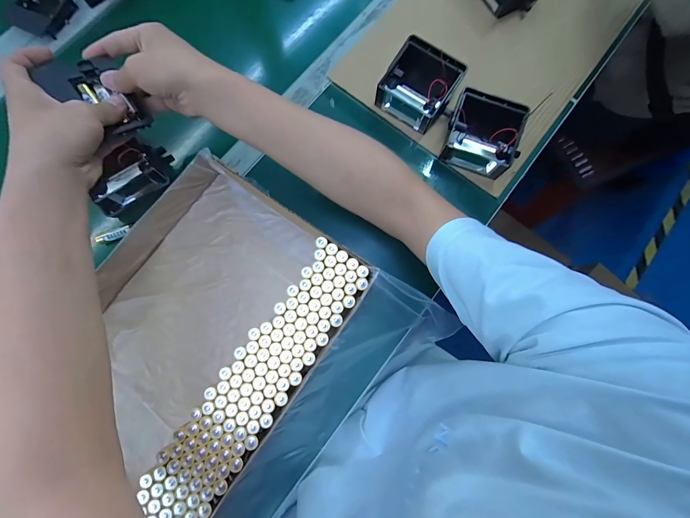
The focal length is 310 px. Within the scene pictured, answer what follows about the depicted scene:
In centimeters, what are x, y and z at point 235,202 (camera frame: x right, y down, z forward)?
(-14.5, -7.5, 40.5)

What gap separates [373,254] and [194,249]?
0.764ft

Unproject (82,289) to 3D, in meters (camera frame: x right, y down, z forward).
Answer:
(-0.229, 0.027, 0.268)

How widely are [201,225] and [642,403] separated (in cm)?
43.3

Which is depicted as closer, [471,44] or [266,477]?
[266,477]

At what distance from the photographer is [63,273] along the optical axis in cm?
26.0

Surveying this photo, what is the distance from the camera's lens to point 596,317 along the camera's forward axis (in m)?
0.210

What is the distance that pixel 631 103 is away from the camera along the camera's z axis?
1.987ft

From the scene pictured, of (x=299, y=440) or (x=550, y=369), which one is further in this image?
(x=299, y=440)

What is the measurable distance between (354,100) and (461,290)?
315 millimetres

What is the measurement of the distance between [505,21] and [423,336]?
499mm

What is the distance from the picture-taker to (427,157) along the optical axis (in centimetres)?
43.4

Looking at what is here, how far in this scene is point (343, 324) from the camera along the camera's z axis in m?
0.335

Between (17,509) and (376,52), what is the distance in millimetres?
599

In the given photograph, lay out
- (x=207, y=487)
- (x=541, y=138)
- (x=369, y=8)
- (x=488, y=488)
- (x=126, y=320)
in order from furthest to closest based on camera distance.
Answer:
(x=369, y=8), (x=541, y=138), (x=126, y=320), (x=207, y=487), (x=488, y=488)

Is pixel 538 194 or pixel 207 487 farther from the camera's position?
pixel 538 194

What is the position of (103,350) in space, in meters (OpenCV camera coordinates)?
(-0.215, 0.081, 0.273)

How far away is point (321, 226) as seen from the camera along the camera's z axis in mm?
437

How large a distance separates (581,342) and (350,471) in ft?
0.929

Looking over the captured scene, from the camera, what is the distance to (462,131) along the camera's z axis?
40.0cm

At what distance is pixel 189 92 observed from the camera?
1.035 feet

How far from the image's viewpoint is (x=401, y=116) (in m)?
0.433

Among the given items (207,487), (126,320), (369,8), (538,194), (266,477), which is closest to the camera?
(207,487)
